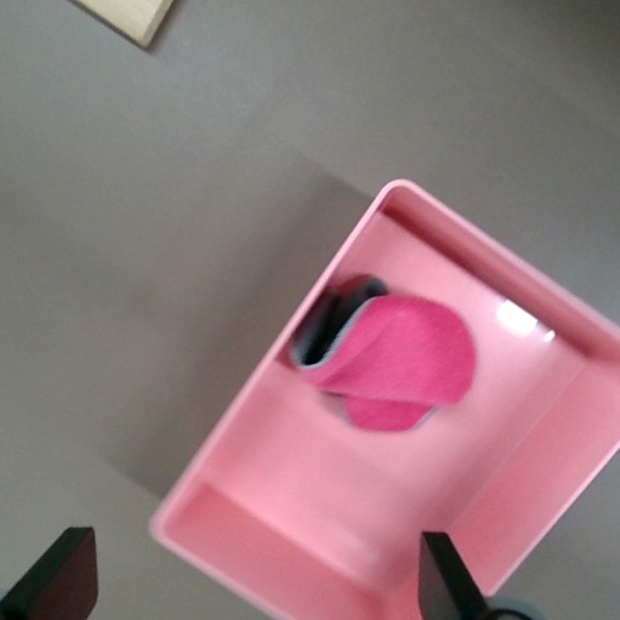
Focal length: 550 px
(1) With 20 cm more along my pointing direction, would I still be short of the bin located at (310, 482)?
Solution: yes
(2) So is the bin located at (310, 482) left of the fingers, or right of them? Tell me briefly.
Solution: Hmm, right.
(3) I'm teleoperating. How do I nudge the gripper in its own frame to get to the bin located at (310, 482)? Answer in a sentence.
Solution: The gripper should go 2.4 cm to the right, 10.8 cm down and 33.3 cm forward.
